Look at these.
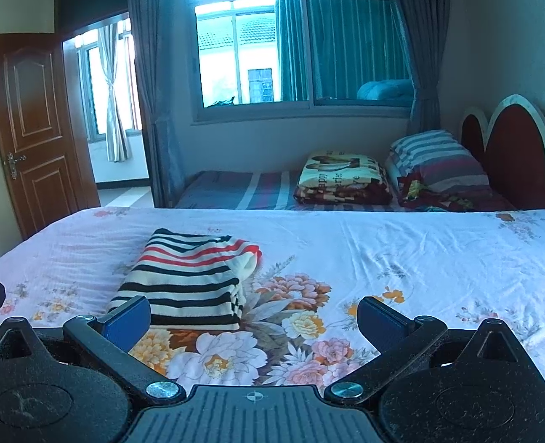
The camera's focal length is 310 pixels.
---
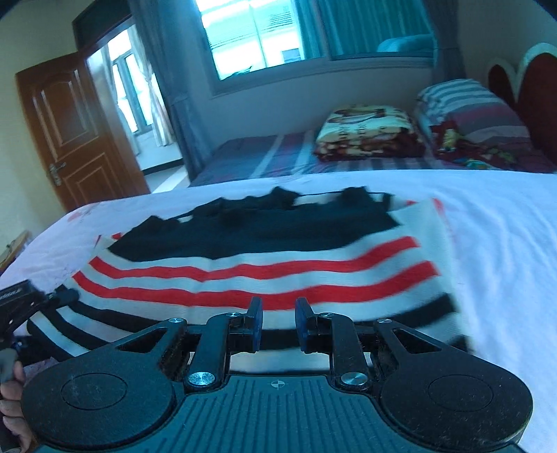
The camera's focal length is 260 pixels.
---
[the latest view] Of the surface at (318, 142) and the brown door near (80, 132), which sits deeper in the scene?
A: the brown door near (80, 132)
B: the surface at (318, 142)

A

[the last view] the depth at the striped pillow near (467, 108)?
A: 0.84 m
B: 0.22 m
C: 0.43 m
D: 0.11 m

A

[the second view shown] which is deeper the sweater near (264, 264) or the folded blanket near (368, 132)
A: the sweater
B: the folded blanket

B

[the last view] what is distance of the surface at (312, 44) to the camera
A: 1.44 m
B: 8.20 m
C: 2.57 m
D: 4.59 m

A

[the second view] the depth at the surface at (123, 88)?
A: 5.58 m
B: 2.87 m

B

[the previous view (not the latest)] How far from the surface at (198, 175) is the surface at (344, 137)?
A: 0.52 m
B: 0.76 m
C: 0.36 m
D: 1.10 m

D

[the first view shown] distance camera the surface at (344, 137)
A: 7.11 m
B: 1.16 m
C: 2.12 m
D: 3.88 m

C

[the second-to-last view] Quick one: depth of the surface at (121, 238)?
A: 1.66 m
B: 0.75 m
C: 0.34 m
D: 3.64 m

B

